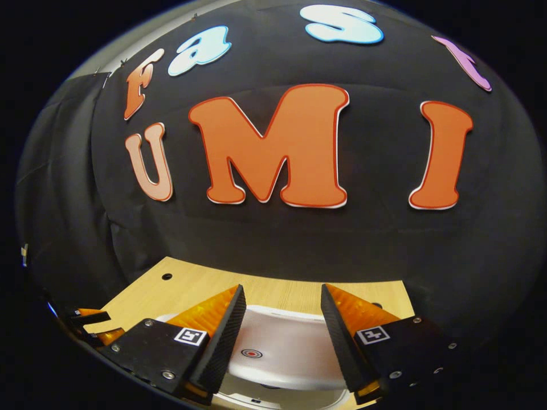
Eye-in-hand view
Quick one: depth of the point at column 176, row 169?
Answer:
Approximately 459 mm.
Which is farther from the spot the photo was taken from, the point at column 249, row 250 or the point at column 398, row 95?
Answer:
The point at column 249, row 250 sits farther back.
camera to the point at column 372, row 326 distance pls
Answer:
Depth: 70 mm.
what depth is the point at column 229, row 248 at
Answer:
562 mm from the camera.
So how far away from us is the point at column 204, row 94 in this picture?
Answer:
It's about 326 mm away.
